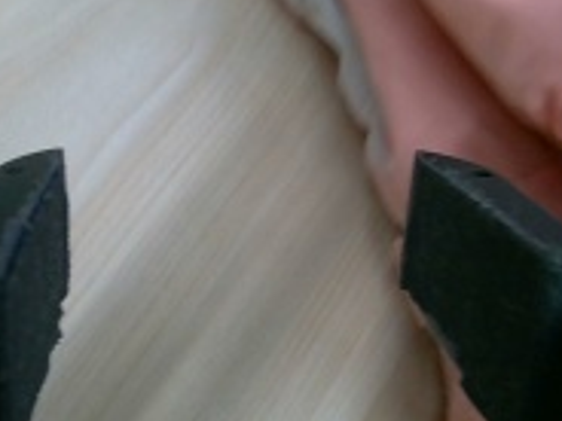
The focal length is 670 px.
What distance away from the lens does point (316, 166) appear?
0.630 ft

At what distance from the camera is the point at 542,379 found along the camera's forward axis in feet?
0.262

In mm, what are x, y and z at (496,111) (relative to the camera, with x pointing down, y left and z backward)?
(-27, -56, -185)

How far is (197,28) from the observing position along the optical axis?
0.198 meters

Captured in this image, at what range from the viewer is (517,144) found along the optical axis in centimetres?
18.5

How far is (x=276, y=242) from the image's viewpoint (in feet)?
0.593

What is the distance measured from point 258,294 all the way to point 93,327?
4.3 centimetres

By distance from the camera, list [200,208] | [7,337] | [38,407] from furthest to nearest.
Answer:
[200,208] > [38,407] > [7,337]

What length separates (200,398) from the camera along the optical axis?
0.161 metres

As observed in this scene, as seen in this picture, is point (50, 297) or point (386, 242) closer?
point (50, 297)

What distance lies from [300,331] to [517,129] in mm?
78

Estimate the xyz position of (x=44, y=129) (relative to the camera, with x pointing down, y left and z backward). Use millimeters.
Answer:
(-22, 64, -173)

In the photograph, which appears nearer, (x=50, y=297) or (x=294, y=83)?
(x=50, y=297)

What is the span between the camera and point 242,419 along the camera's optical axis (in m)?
0.162

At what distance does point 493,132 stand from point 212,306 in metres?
0.087

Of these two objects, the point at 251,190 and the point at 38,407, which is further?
the point at 251,190

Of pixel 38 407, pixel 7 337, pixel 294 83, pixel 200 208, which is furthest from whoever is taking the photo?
pixel 294 83

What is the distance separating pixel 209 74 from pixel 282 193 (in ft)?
0.137

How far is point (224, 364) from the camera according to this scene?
166 mm

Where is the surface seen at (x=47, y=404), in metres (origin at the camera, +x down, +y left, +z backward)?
(0.045, 0.054, -0.151)

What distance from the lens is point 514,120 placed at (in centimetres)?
18.5

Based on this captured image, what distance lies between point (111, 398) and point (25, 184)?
0.083 m
